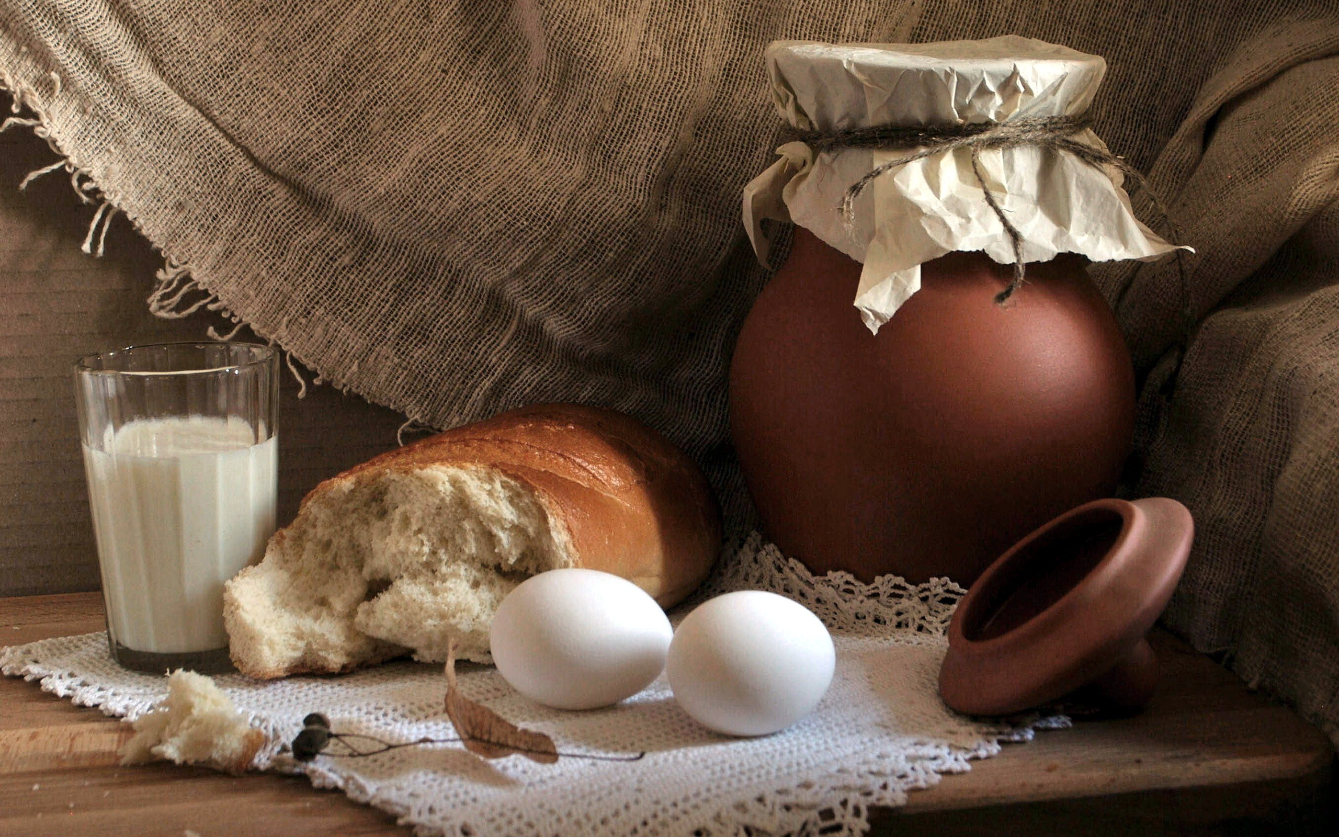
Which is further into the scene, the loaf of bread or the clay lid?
loaf of bread

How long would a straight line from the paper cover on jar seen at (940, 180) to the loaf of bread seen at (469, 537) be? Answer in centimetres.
20.9

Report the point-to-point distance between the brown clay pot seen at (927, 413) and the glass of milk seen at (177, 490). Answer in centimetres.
26.3

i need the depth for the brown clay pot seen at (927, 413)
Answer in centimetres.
58.1

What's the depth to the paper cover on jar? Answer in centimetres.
57.0

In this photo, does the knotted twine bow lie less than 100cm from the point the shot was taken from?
yep

